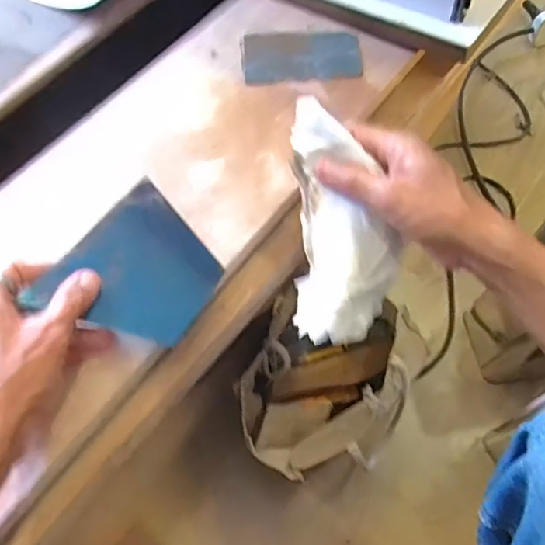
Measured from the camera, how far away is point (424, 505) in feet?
2.102

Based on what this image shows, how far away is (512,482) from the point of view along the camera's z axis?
0.957 feet

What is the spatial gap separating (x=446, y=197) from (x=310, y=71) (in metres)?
0.248

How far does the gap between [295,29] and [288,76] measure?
7.3 cm

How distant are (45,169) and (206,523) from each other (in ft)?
1.389

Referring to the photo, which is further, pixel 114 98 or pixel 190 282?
pixel 114 98

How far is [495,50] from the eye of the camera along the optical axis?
941 mm

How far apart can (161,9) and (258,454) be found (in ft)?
2.023

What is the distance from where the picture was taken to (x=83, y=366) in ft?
1.248

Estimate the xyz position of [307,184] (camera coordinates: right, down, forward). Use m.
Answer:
(0.026, -0.066, 0.404)

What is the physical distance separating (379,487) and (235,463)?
0.572 ft

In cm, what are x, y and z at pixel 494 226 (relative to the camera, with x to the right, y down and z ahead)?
(14.2, -3.0, 34.6)

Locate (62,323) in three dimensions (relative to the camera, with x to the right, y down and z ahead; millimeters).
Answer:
(-128, 31, 330)

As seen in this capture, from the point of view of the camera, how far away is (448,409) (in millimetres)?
713

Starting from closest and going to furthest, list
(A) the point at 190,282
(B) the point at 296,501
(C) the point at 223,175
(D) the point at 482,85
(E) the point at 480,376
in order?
(A) the point at 190,282 → (C) the point at 223,175 → (B) the point at 296,501 → (E) the point at 480,376 → (D) the point at 482,85

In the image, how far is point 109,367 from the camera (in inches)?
15.17

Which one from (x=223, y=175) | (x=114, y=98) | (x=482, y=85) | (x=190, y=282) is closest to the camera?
(x=190, y=282)

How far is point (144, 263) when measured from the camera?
40.4 cm

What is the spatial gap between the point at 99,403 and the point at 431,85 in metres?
0.439

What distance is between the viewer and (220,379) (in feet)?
2.145

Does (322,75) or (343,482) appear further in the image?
(343,482)

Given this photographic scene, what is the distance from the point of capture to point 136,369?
390 mm
